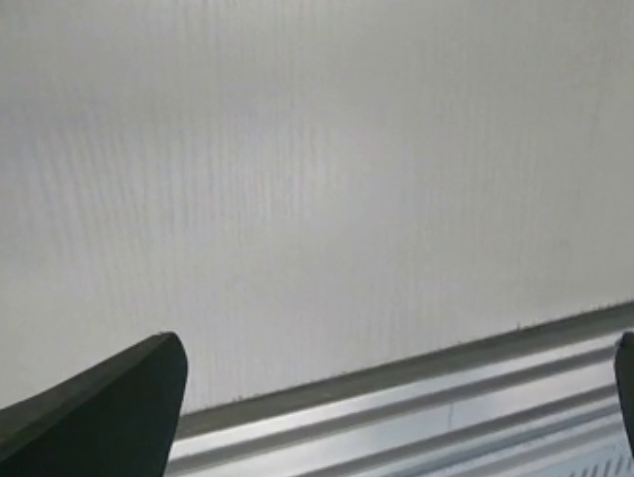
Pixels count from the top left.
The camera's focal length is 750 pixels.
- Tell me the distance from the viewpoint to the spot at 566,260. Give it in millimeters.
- 384 mm
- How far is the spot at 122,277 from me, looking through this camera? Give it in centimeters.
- 29.3 cm
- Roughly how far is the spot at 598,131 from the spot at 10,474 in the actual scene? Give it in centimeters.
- 32.9 cm
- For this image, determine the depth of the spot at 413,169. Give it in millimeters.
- 324 mm
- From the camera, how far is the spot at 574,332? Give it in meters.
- 0.406 m
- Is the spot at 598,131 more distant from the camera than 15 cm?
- yes
